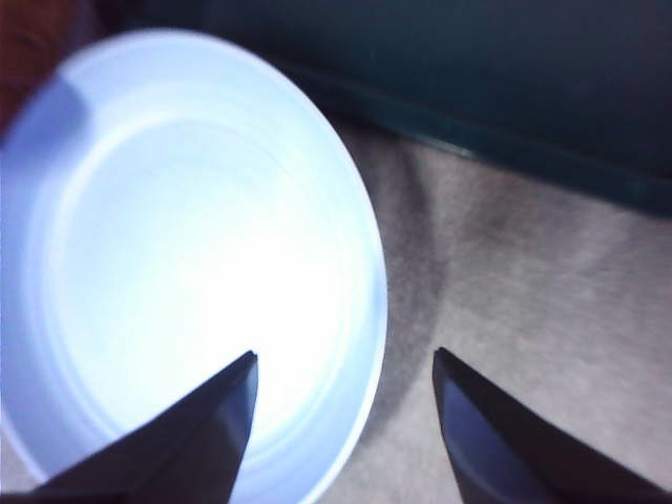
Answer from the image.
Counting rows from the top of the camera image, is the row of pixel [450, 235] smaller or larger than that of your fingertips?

smaller

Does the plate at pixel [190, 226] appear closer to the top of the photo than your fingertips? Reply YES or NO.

YES

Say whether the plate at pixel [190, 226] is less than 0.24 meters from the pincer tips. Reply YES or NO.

YES

